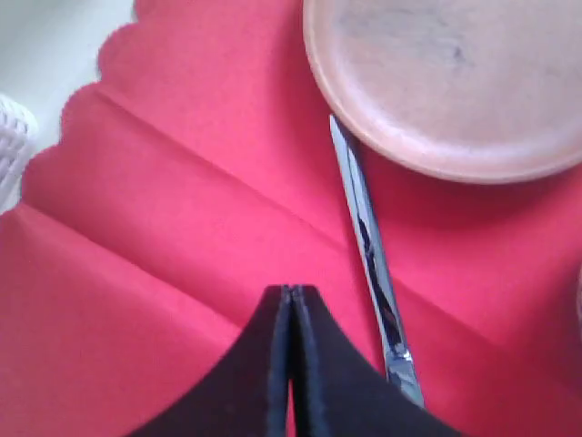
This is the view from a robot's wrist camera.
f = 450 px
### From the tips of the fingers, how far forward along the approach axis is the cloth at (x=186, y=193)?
Around 0.09 m

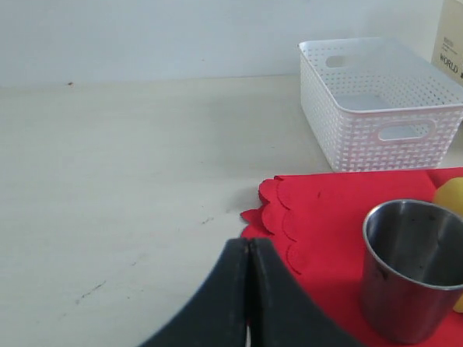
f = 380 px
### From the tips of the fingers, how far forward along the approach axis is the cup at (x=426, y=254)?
Around 0.15 m

